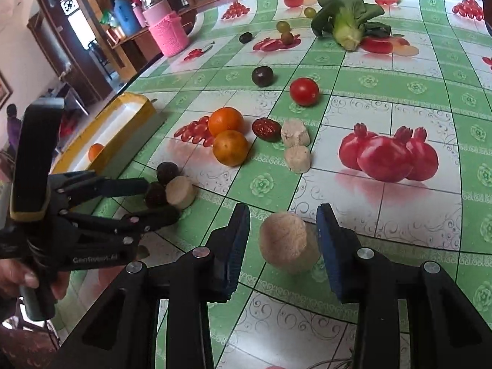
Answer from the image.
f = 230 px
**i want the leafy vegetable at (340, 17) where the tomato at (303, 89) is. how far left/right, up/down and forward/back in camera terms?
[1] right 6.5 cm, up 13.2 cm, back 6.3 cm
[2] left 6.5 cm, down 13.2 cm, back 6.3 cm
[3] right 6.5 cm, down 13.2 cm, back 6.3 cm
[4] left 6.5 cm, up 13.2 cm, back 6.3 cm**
2

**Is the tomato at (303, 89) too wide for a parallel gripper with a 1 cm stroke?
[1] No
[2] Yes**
2

